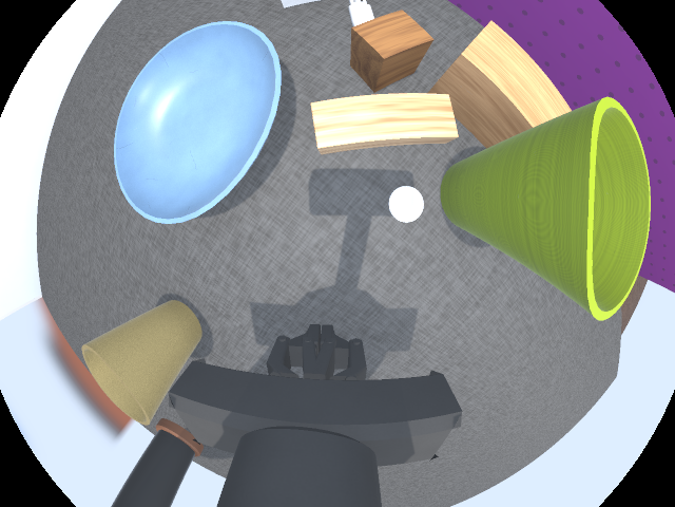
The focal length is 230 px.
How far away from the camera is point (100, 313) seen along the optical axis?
17.5 centimetres

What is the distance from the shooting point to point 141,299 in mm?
162

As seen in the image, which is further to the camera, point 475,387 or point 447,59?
point 475,387

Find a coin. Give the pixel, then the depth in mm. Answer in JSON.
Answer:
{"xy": [405, 204], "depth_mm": 133}

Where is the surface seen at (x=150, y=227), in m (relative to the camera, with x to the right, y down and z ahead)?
(-0.157, -0.022, 0.144)

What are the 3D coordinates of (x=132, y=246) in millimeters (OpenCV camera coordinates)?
(-190, -6, 149)

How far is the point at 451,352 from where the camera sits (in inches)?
6.38

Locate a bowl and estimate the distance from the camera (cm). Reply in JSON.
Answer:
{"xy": [196, 120], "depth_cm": 11.9}

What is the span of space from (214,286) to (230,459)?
13.73 inches

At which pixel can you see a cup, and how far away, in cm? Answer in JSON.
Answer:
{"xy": [143, 357], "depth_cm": 9.2}

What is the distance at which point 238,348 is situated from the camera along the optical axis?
0.167m

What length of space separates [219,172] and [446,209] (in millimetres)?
145

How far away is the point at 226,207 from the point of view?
0.139 metres

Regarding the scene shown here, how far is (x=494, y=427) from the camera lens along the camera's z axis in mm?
200

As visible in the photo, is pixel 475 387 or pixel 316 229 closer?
pixel 316 229

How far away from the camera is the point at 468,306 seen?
0.496ft

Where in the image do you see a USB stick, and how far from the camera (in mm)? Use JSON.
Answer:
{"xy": [360, 12], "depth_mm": 92}

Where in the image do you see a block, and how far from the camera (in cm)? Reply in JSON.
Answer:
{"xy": [383, 120], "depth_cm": 10.5}

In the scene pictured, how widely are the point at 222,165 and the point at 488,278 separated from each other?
0.674ft

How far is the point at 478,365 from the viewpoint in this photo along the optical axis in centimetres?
16.7

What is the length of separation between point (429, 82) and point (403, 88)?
2.1cm

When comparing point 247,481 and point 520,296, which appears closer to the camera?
point 247,481
